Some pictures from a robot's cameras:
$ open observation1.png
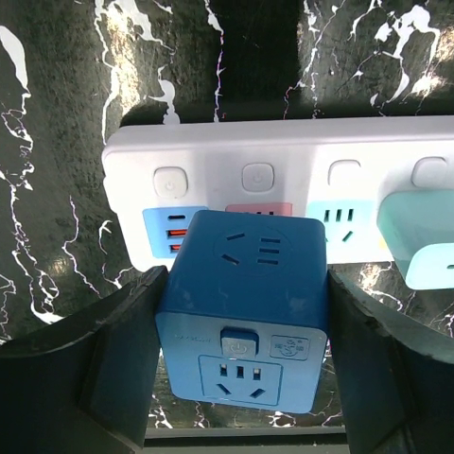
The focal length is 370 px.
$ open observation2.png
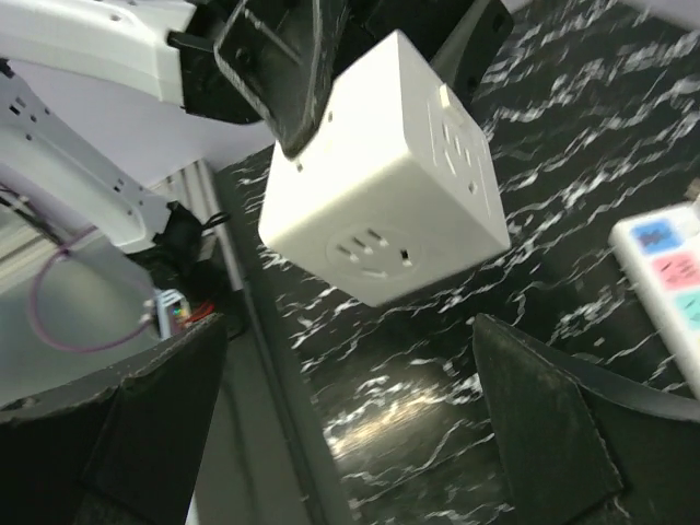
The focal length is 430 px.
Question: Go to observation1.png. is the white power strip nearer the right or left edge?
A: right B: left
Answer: A

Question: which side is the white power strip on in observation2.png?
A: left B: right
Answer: B

